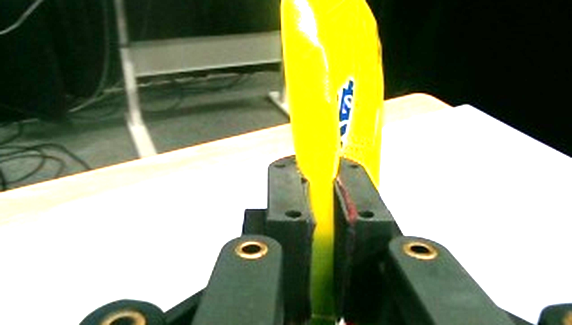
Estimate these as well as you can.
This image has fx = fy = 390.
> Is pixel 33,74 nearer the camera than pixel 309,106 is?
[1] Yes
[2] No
2
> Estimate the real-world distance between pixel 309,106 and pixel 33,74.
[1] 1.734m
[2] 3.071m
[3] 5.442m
1
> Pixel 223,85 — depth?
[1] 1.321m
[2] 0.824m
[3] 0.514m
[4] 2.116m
4
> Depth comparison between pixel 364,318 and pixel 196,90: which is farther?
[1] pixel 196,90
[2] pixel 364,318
1
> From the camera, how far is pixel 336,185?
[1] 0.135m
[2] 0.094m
2
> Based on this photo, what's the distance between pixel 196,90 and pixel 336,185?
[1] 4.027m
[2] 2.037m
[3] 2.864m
2
